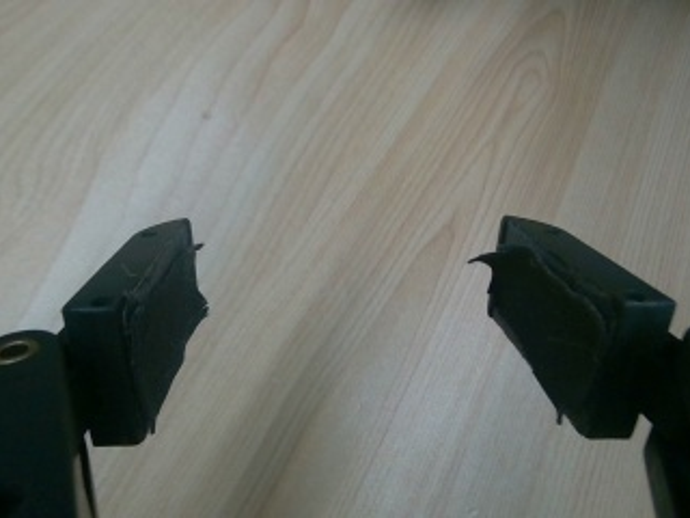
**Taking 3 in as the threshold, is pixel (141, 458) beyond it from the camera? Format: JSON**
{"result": true}

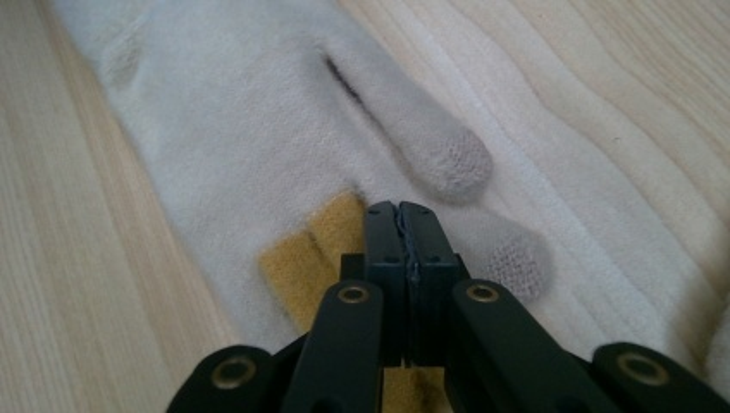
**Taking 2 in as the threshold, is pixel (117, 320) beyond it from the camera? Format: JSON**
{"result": true}

